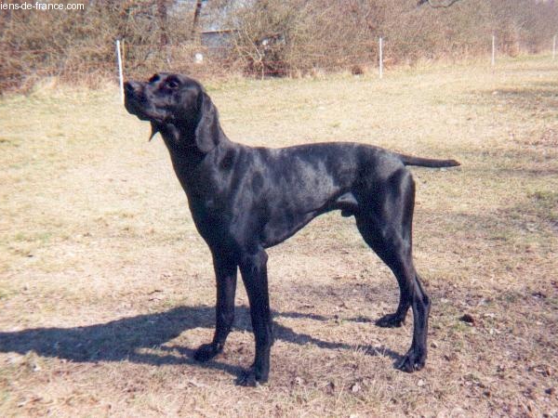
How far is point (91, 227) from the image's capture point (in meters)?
6.54

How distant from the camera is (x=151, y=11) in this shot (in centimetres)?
1911

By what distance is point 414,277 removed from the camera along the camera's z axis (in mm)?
3631

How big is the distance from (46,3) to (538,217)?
15.5 meters

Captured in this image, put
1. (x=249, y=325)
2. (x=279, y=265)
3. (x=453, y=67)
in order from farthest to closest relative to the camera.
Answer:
(x=453, y=67) → (x=279, y=265) → (x=249, y=325)

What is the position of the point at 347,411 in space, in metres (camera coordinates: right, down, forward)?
(0.36, 1.08, 3.11)

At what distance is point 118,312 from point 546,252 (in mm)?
3679

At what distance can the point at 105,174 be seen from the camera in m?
9.02

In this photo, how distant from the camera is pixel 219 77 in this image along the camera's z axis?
1970 cm

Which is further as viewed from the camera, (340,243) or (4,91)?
(4,91)

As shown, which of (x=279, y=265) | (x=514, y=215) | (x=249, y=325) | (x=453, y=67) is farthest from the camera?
(x=453, y=67)

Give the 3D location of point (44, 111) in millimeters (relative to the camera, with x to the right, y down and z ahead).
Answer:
(-5370, -2222, 13422)

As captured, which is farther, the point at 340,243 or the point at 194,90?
the point at 340,243

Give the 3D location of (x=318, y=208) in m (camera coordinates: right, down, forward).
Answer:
(0.24, 0.00, 3.54)

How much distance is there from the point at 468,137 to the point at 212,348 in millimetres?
8616

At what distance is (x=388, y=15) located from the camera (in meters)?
26.9

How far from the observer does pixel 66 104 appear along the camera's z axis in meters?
14.5

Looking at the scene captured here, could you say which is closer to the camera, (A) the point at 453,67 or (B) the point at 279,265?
(B) the point at 279,265

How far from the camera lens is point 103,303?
457 cm

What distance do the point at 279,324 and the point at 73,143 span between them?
26.3 ft

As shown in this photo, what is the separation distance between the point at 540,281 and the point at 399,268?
1.67m

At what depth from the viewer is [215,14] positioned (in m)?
20.9

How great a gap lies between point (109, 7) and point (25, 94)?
4221 millimetres
